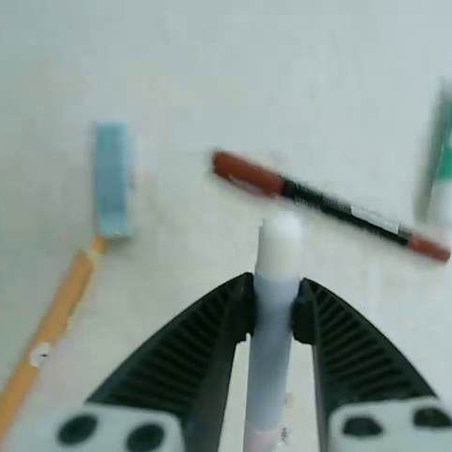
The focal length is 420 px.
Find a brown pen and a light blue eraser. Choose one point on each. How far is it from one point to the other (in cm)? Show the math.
Brown pen: at (231, 167), depth ≈ 23.4 cm
Light blue eraser: at (111, 134), depth ≈ 23.1 cm
Difference in the image plane ≈ 6.6 cm
Depth difference = 23.4 - 23.1 = 0.3 cm
Straight-line distance = √(difference in the image plane² + depth difference²) = √(6.6² + 0.3²) = 6.6 cm
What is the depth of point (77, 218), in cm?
22.9
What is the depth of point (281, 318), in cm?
13.1
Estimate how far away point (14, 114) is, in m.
0.227
